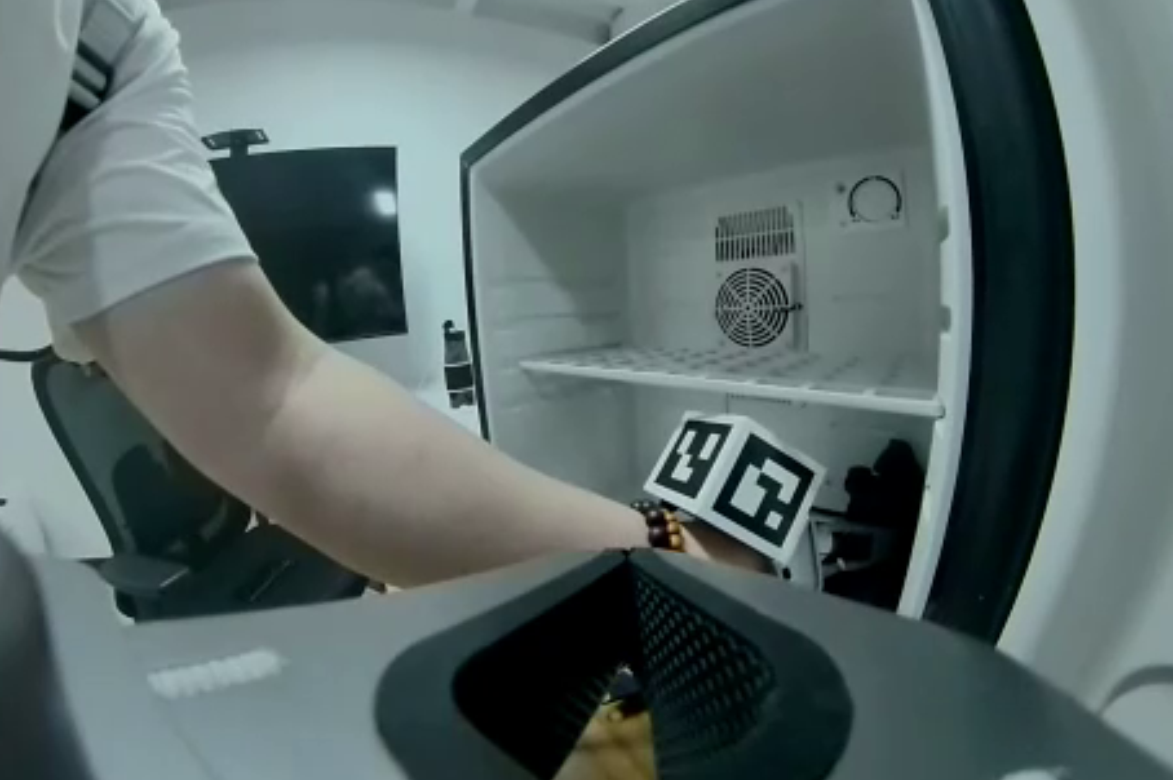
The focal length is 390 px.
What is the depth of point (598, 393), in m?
0.478
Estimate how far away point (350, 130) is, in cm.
140.8
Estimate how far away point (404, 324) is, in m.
1.328
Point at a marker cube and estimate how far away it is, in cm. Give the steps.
Position in the image: (729, 479)
Edges: (714, 527), (764, 431)
Apparent size = sqrt((764 - 714)**2 + (527 - 431)**2) = 108 px
Physical size ~ 6.2 cm
Distance = focal length * physical size / apparent size = 390 * 6.2 / 108 = 22.4 cm
